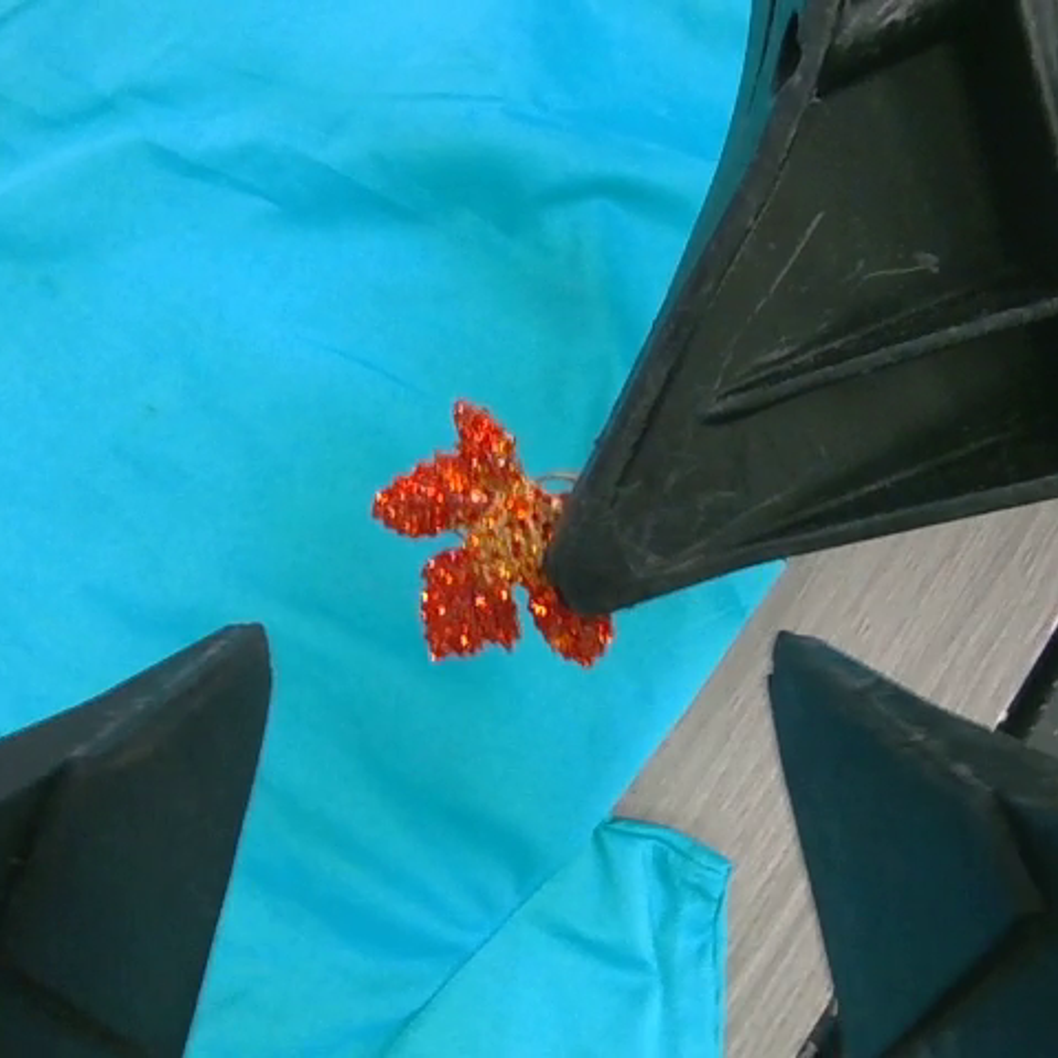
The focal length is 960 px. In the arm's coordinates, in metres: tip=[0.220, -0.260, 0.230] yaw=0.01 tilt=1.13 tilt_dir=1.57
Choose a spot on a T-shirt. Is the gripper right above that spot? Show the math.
T-shirt: pixel (42, 336)
Spot straight below the gripper: (512, 659)
Offset right in the image ≈ -0.185 m
Offset up in the image ≈ 0.150 m
Image right, in the arm's axes = (cos(yaw), sin(yaw)) = (cos(0.01), sin(0.01)) = (1.000, 0.010)
Image up, in the arm's axes = (-sin(yaw), cos(yaw)) = (-0.010, 1.000)
Move = offset right × image right + offset up × image up = -0.185 × (1.000, 0.010) + 0.150 × (-0.010, 1.000) = (-0.186, 0.148) m
Target = tip + move = (0.220, -0.260) + (-0.186, 0.148) = (0.034, -0.112) m
Distance to move = √((-0.186)² + 0.148²) = 0.238 m
Lined up (within 0.02 m)? 0.238 ≥ 0.02, so no
